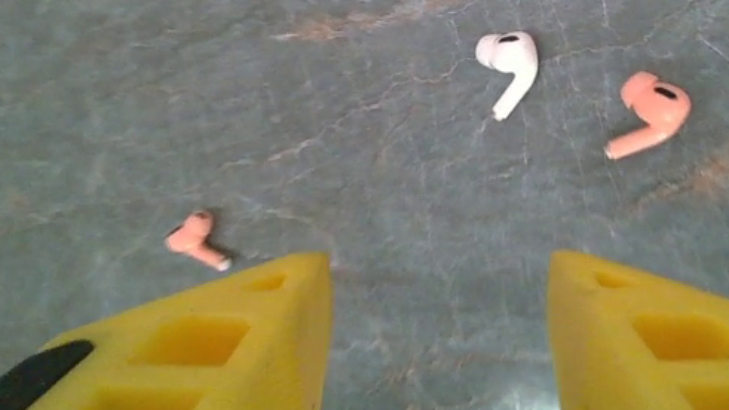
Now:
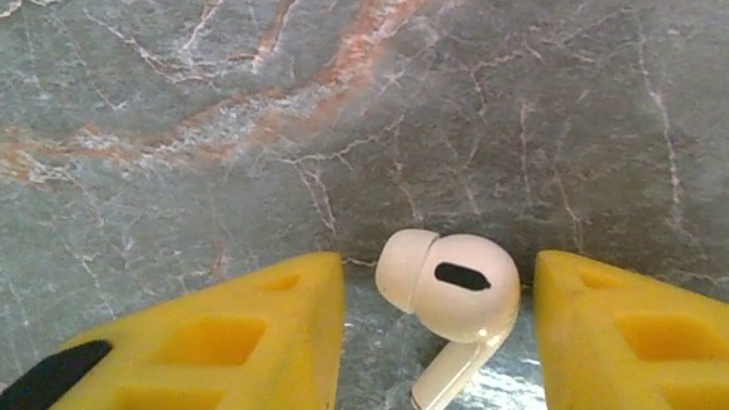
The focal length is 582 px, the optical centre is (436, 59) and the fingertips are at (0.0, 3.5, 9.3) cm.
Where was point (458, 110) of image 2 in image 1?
out of view
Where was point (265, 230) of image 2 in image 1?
[429, 49]
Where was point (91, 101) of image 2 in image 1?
out of view
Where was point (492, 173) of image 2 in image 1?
[527, 11]
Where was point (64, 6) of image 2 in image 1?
out of view
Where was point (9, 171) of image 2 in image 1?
[318, 35]
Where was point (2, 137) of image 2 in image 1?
[316, 20]
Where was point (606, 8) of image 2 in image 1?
out of view
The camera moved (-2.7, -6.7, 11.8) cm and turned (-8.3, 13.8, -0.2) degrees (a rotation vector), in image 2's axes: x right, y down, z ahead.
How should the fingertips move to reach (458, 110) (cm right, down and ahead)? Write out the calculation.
Match in image 1: out of view, so can't triangulate
Depth by eye ≈ 9.3 cm
Right of the camera = (x - centre x) × depth / focal length = (458 - 436) × 9.3 / 582 = 0.4 cm
Down from the camera = (y - centre y) × depth / focal length = (110 - 59) × 9.3 / 582 = 0.8 cm
From the fingertips = (right, down, depth) - fingertips = (0.4, 0.8, 9.3) - (0.0, 3.5, 9.3) = (0.4, -2.7, 0.0) cm
Between the fingers? no
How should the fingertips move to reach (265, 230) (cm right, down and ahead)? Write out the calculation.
Match in image 1: (429, 49)
Lens distortion: small
With the camera's turn undone = (429, 49) rotated by (8.3, -13.8, 0.2) degrees = (284, -39)
Disparity in y = -39 - 230 = -269 px
Pixels from centre = -39 - 59 = -98 px
Depth = (focal length × move down - pixels from centre × move ahead) / disparity = (582 × (-6.7) - (-98) × 11.8) / (-269) = (-3899.4 - (-1156.4)) / (-269) = -2743 / (-269) = 10.2 cm
Right of the camera = (x - centre x) × depth / focal length = (265 - 436) × 10.2 / 582 = -3.0 cm
Down from the camera = (y - centre y) × depth / focal length = (230 - 59) × 10.2 / 582 = 3.0 cm
From the fingertips = (right, down, depth) - fingertips = (-3.0, 3.0, 10.2) - (0.0, 3.5, 9.3) = (-3.0, -0.5, 0.9) cm
Between the fingers? maybe
